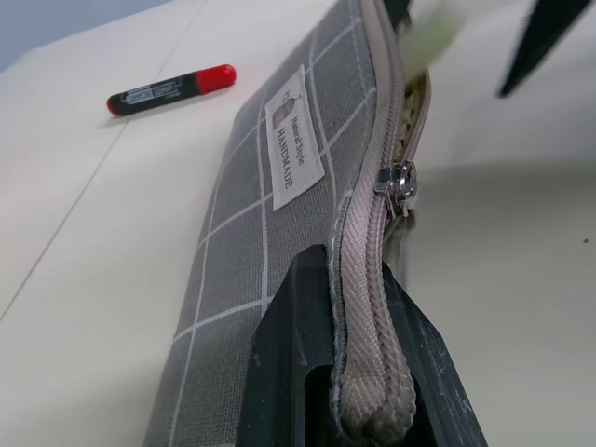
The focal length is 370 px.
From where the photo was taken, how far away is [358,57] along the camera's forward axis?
0.126 meters

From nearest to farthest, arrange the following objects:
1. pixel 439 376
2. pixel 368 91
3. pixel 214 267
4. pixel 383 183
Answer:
pixel 439 376, pixel 383 183, pixel 368 91, pixel 214 267

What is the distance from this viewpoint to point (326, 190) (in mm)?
113

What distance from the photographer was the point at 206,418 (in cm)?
10.6

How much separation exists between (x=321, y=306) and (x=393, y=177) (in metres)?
0.034

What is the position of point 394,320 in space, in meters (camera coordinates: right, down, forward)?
(0.017, 0.017, 0.065)

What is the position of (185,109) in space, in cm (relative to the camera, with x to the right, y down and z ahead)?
(-9.4, -9.6, 30.8)

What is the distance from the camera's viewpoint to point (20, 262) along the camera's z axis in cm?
24.1

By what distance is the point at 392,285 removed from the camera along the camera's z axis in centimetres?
7.1

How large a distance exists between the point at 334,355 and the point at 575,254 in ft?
0.375

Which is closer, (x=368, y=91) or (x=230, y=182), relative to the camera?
(x=368, y=91)

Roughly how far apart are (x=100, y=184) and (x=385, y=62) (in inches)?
9.31

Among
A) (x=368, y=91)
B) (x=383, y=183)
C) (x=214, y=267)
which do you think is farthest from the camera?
(x=214, y=267)

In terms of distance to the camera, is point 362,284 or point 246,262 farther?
point 246,262

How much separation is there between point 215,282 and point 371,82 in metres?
0.090

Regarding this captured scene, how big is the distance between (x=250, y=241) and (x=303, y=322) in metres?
0.074

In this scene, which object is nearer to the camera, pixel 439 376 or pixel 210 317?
pixel 439 376

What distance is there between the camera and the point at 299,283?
0.073m

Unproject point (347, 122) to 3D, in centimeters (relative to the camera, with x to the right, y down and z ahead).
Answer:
(1.6, -3.2, 11.6)

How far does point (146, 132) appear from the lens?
304 mm

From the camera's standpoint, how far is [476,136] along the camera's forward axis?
0.577ft

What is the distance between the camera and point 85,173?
29.2 cm

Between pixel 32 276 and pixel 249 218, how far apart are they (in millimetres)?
171
